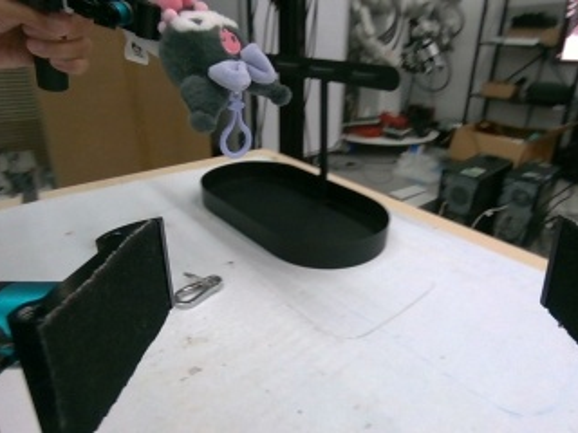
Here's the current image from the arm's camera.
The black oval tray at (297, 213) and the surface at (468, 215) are 127 cm apart.
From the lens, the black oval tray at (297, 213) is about 53 cm away.
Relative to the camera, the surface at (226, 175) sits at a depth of 62 cm.
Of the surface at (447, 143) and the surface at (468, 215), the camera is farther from the surface at (447, 143).
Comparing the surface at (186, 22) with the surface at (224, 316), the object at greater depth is the surface at (224, 316).
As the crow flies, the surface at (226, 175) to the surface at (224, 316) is 32 cm.
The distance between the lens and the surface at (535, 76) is 274 cm.
